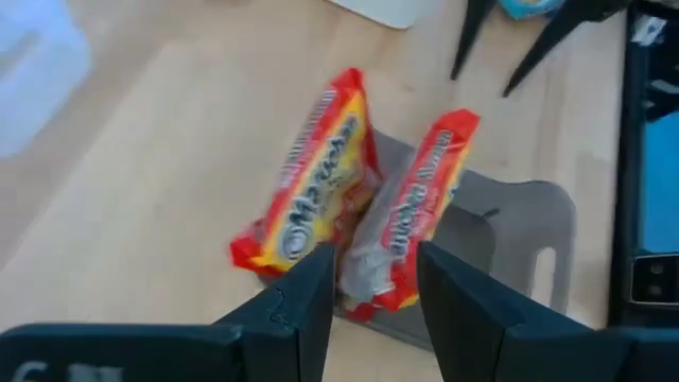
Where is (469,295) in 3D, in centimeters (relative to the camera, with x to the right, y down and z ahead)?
(2.6, 2.1, 7.0)

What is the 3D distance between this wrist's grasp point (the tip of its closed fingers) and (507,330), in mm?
55

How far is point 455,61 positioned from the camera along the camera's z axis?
25.7 cm

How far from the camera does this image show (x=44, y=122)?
278 mm

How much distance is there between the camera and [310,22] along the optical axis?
0.357 m

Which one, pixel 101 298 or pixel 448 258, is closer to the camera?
pixel 448 258

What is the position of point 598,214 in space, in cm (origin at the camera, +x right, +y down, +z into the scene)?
(26.0, 2.1, 34.5)

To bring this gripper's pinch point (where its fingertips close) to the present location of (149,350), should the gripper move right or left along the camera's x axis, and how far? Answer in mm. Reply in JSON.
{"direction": "left", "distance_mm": 30}

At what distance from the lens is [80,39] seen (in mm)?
278

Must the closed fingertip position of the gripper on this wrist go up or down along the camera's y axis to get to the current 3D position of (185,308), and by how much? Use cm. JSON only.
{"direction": "down", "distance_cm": 6.6}

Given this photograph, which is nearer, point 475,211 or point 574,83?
point 475,211

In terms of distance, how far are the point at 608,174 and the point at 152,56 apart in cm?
47.3

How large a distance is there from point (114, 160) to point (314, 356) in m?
0.281

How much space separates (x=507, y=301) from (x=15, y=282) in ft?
1.037

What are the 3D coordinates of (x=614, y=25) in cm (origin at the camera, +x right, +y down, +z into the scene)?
(35.2, -21.8, 43.9)

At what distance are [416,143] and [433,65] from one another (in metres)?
0.098

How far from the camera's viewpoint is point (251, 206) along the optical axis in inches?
11.35

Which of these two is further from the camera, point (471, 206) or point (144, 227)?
point (471, 206)

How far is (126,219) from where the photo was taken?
0.266 m

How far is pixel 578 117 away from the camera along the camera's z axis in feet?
1.239

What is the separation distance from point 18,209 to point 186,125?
135 millimetres

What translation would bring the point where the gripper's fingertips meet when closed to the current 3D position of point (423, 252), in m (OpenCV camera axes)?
(0.013, -0.003, -0.011)

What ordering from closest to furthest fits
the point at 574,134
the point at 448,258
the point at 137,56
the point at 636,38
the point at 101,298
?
the point at 448,258 → the point at 101,298 → the point at 137,56 → the point at 574,134 → the point at 636,38

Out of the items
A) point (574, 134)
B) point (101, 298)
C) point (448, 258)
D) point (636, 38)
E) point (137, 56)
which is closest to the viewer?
point (448, 258)

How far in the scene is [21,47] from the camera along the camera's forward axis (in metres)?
0.236

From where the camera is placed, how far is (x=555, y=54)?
402mm

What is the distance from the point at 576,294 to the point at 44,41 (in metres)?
0.487
